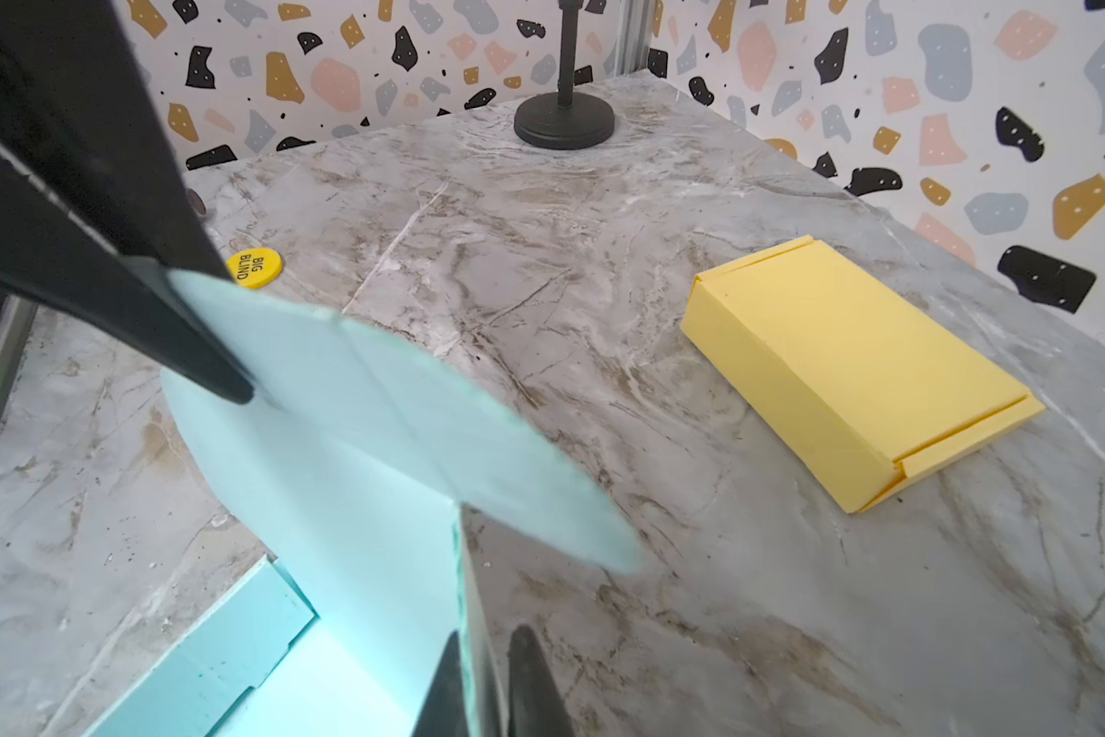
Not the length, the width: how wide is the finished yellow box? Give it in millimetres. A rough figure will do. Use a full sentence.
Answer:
A grasp on the finished yellow box requires a jaw opening of about 110 millimetres.
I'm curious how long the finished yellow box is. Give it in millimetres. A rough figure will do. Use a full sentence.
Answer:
The estimated length of the finished yellow box is 156 millimetres.
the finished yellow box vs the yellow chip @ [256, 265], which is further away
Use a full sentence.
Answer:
Checking the finished yellow box against the yellow chip @ [256, 265], the farther from the camera turns out to be the yellow chip.
